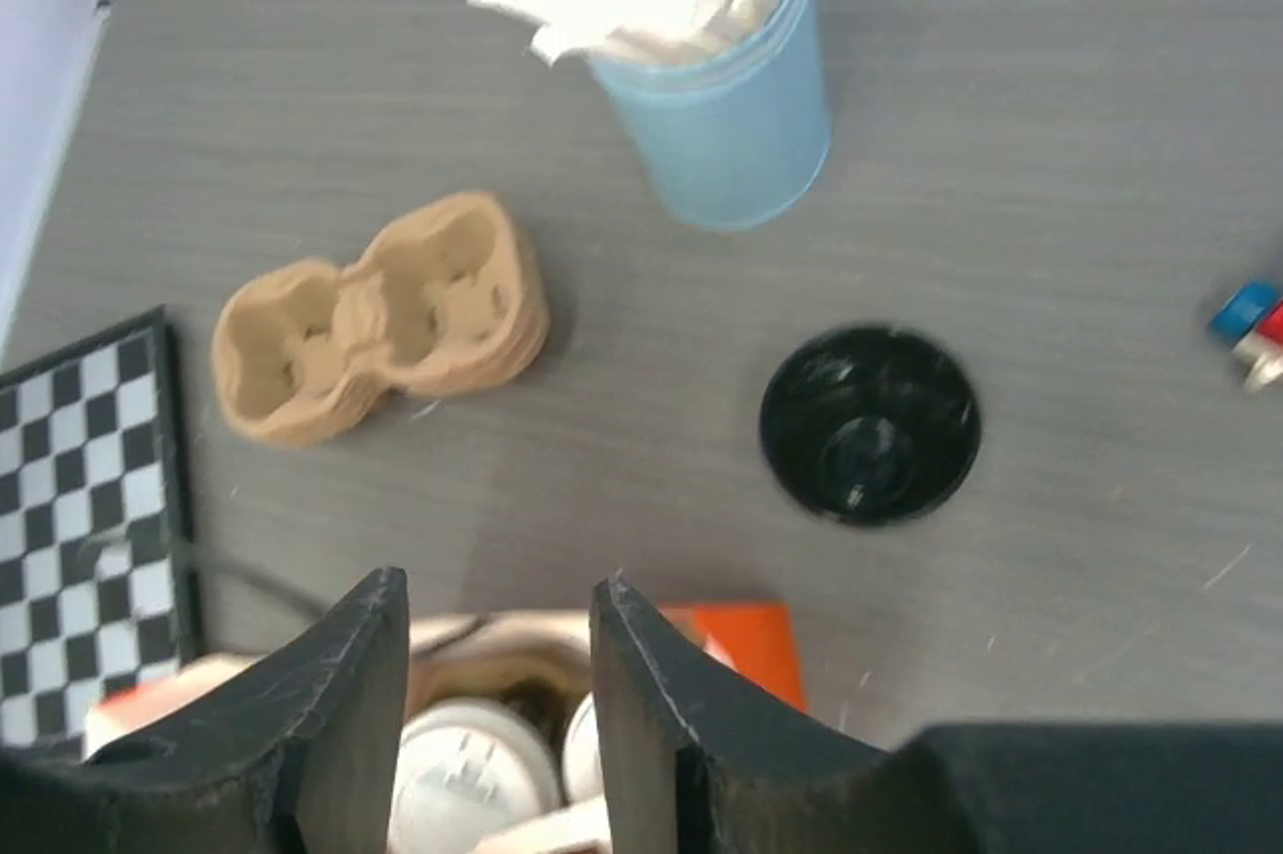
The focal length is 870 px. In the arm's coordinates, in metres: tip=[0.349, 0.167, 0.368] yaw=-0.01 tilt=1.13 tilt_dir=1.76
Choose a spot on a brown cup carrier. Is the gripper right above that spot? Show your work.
Brown cup carrier: at (422, 324)
Going straight down, the gripper lands at: (757, 651)
Error right in the picture ≈ -0.183 m
Error up in the picture ≈ 0.199 m
Picture right, in the arm's axes = (cos(yaw), sin(yaw)) = (cos(-0.01), sin(-0.01)) = (1.000, -0.010)
Picture up, in the arm's axes = (-sin(yaw), cos(yaw)) = (0.010, 1.000)
Move = error right · picture right + error up · picture up = -0.183 · (1.000, -0.010) + 0.199 · (0.010, 1.000) = (-0.181, 0.201) m
Target = tip + move = (0.349, 0.167) + (-0.181, 0.201) = (0.168, 0.368) m
Distance to move = √((-0.181)² + 0.201²) = 0.270 m
Lined up (within 0.02 m)? 0.270 ≥ 0.02, so no
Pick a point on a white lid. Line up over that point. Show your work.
White lid: at (473, 763)
Going straight down, the gripper lands at: (757, 651)
Error right in the picture ≈ -0.112 m
Error up in the picture ≈ -0.052 m
Picture right, in the arm's axes = (cos(yaw), sin(yaw)) = (cos(-0.01), sin(-0.01)) = (1.000, -0.010)
Picture up, in the arm's axes = (-sin(yaw), cos(yaw)) = (0.010, 1.000)
Move = error right · picture right + error up · picture up = -0.112 · (1.000, -0.010) + (-0.052) · (0.010, 1.000) = (-0.113, -0.051) m
Target = tip + move = (0.349, 0.167) + (-0.113, -0.051) = (0.236, 0.116) m
Distance to move = √((-0.113)² + (-0.051)²) = 0.124 m
Lined up to begin with (within 0.02 m)? 0.124 ≥ 0.02, so no
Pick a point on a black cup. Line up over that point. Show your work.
Black cup: at (868, 408)
Going straight down, the gripper lands at: (757, 651)
Error right in the picture ≈ 0.067 m
Error up in the picture ≈ 0.119 m
Picture right, in the arm's axes = (cos(yaw), sin(yaw)) = (cos(-0.01), sin(-0.01)) = (1.000, -0.010)
Picture up, in the arm's axes = (-sin(yaw), cos(yaw)) = (0.010, 1.000)
Move = error right · picture right + error up · picture up = 0.067 · (1.000, -0.010) + 0.119 · (0.010, 1.000) = (0.068, 0.118) m
Target = tip + move = (0.349, 0.167) + (0.068, 0.118) = (0.417, 0.285) m
Distance to move = √(0.068² + 0.118²) = 0.136 m
Lined up to begin with (within 0.02 m)? 0.136 ≥ 0.02, so no
